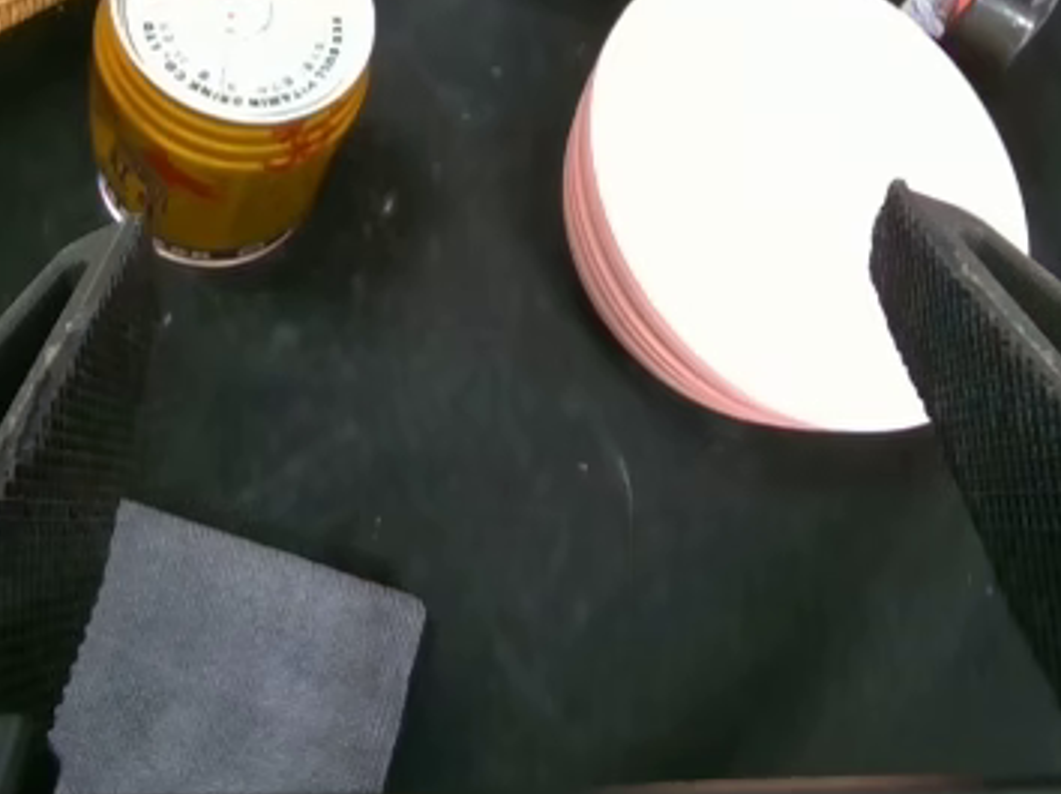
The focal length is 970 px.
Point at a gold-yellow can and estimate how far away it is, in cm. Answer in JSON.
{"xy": [238, 10], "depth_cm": 21.6}
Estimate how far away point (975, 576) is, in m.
0.33
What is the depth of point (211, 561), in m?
0.24
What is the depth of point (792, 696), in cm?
29.6
